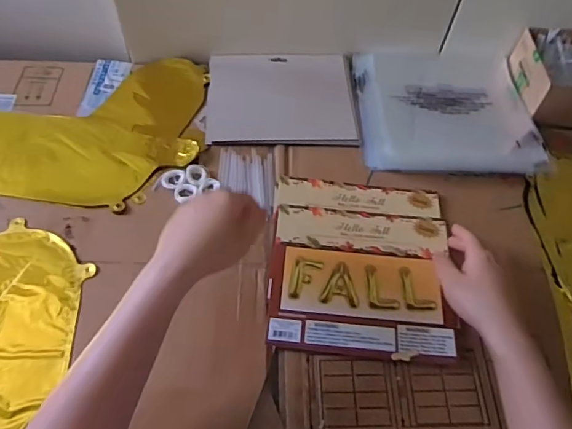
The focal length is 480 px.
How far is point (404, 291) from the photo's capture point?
0.519 metres

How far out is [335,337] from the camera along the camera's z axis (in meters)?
0.492

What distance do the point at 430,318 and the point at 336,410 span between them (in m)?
0.138

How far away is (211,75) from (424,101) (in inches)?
12.12

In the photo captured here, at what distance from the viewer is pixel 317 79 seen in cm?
69.4

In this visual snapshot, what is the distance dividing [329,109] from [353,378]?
364mm

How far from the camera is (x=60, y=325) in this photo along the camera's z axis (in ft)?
1.615

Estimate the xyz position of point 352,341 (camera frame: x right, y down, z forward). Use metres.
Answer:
(0.069, 0.131, 0.492)

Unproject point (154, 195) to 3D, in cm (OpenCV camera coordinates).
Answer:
(-15.9, -2.3, 57.9)

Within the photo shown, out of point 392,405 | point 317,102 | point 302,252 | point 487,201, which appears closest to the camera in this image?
point 392,405

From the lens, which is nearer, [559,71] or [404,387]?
[404,387]

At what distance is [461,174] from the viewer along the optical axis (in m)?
0.620

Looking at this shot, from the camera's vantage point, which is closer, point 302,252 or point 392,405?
point 392,405

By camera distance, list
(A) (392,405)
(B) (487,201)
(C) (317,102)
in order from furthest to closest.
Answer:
1. (C) (317,102)
2. (B) (487,201)
3. (A) (392,405)

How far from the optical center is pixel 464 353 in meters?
0.506

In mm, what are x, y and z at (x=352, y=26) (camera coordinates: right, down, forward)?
(98, -277, 701)

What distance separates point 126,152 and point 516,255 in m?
0.496

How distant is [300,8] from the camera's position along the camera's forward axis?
0.683m

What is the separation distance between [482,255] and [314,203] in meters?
0.199

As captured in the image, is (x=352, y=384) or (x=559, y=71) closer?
(x=352, y=384)

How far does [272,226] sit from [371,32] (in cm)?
34.8

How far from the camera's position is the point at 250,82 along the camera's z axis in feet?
2.263

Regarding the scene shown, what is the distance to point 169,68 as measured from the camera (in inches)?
27.52
